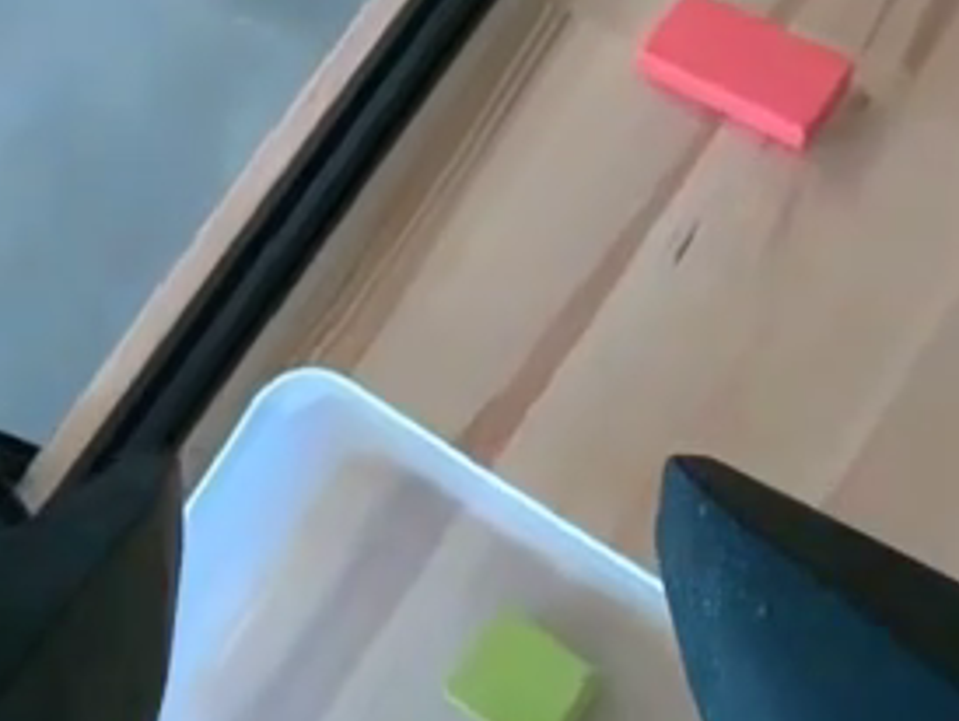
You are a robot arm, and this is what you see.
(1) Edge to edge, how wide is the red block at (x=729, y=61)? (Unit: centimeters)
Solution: 3.5 cm
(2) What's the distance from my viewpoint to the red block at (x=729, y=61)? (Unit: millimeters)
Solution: 368 mm
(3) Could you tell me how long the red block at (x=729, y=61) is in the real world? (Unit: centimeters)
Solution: 6.2 cm
